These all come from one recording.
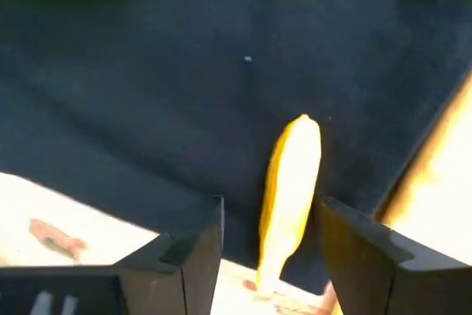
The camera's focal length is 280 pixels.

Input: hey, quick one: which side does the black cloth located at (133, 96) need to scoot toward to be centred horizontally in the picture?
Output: Right
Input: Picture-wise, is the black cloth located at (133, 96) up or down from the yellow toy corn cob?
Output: Up
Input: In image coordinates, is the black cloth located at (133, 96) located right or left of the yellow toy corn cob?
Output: Left
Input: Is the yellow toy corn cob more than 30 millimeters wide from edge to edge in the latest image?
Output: No
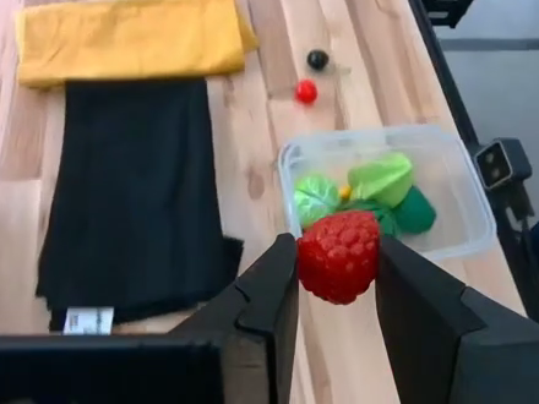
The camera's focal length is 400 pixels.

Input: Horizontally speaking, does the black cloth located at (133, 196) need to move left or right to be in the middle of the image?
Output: Right
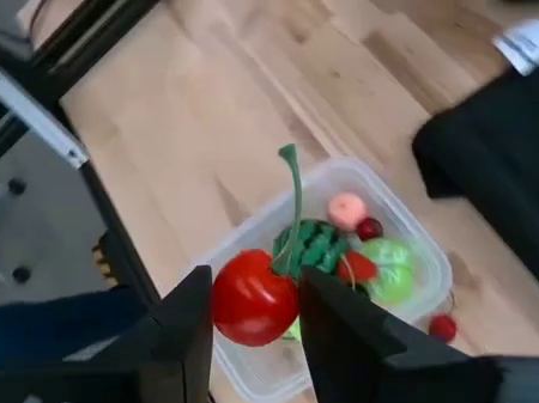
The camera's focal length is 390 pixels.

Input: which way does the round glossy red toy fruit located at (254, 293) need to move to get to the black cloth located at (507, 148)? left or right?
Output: Right
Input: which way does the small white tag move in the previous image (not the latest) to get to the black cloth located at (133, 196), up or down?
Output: Up
